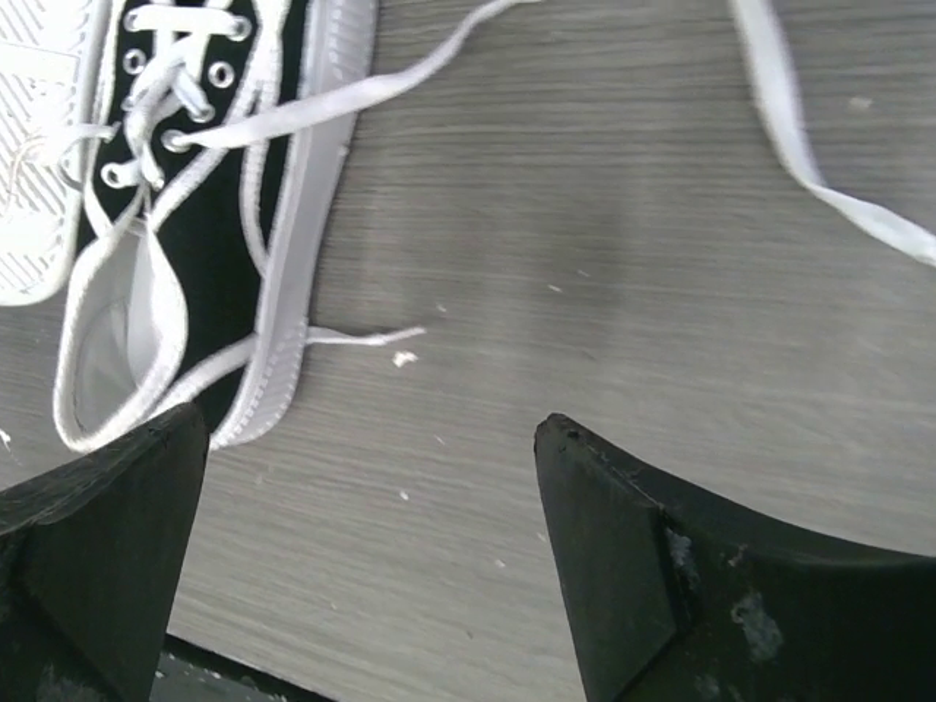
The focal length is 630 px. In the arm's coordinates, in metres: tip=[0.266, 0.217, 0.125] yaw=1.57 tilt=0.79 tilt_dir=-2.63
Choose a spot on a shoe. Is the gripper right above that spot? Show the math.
Shoe: at (246, 88)
Where the gripper would land: (497, 343)
Error right in the picture ≈ -0.078 m
Error up in the picture ≈ 0.090 m
Picture right, in the arm's axes = (cos(yaw), sin(yaw)) = (cos(1.57), sin(1.57)) = (0.001, 1.000)
Picture up, in the arm's axes = (-sin(yaw), cos(yaw)) = (-1.000, 0.001)
Move = error right * picture right + error up * picture up = -0.078 * (0.001, 1.000) + 0.090 * (-1.000, 0.001) = (-0.090, -0.078) m
New position = tip + move = (0.266, 0.217) + (-0.090, -0.078) = (0.176, 0.139) m
Distance to move = sqrt((-0.090)^2 + (-0.078)^2) = 0.119 m
Lined up (within 0.02 m)? 0.119 >= 0.02, so no
